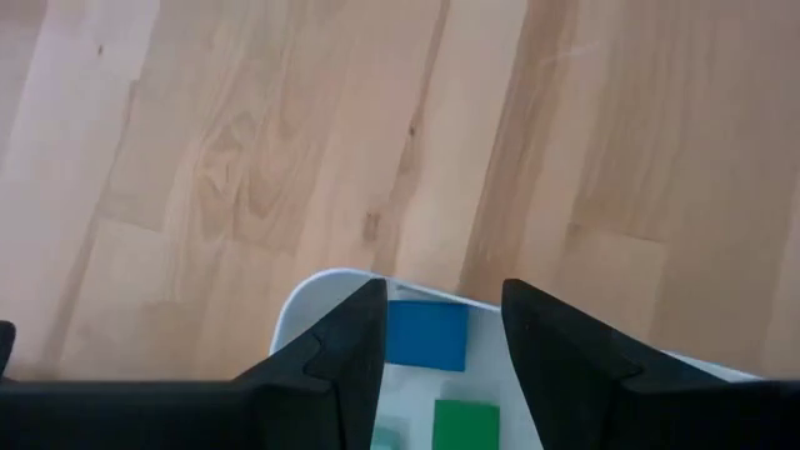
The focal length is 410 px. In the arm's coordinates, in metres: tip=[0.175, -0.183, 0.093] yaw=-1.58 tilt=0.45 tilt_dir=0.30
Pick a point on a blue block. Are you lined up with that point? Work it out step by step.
Blue block: pixel (426, 336)
Going straight down, the gripper lands at: (452, 280)
Error right in the image ≈ -0.012 m
Error up in the image ≈ -0.026 m
Image right, in the arm's axes = (cos(yaw), sin(yaw)) = (cos(-1.58), sin(-1.58)) = (-0.009, -1.000)
Image up, in the arm's axes = (-sin(yaw), cos(yaw)) = (1.000, -0.009)
Move = error right * image right + error up * image up = -0.012 * (-0.009, -1.000) + (-0.026) * (1.000, -0.009) = (-0.026, 0.012) m
Target = tip + move = (0.175, -0.183) + (-0.026, 0.012) = (0.149, -0.171) m
Distance to move = sqrt((-0.026)^2 + 0.012^2) = 0.029 m
Lined up (within 0.02 m)? 0.029 >= 0.02, so no
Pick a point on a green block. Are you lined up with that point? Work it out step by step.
Green block: pixel (465, 420)
Going straight down, the gripper lands at: (452, 280)
Error right in the image ≈ 0.007 m
Error up in the image ≈ -0.070 m
Image right, in the arm's axes = (cos(yaw), sin(yaw)) = (cos(-1.58), sin(-1.58)) = (-0.009, -1.000)
Image up, in the arm's axes = (-sin(yaw), cos(yaw)) = (1.000, -0.009)
Move = error right * image right + error up * image up = 0.007 * (-0.009, -1.000) + (-0.070) * (1.000, -0.009) = (-0.070, -0.006) m
Target = tip + move = (0.175, -0.183) + (-0.070, -0.006) = (0.105, -0.189) m
Distance to move = sqrt((-0.070)^2 + (-0.006)^2) = 0.070 m
Lined up (within 0.02 m)? 0.070 >= 0.02, so no
